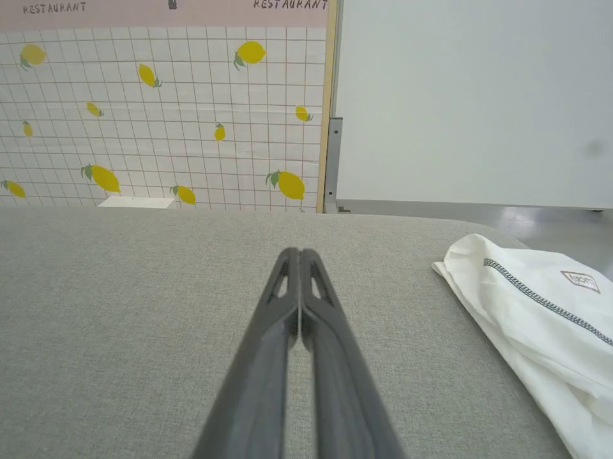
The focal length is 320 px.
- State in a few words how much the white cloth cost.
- Can't tell from the photo.
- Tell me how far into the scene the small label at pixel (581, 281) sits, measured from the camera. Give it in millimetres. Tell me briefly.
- The small label at pixel (581, 281) has a depth from the camera of 305 millimetres.
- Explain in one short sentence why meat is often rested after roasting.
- Resting helps the meat keep its juices when it is cut.
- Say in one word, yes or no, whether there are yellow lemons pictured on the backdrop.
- Yes
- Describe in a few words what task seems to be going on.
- Possibly handling a white cloth
